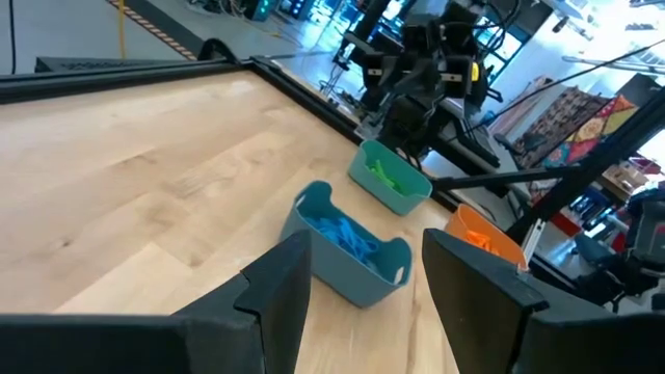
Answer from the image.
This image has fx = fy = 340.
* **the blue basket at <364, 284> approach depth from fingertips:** 20.9 centimeters.
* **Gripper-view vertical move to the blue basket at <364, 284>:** Down.
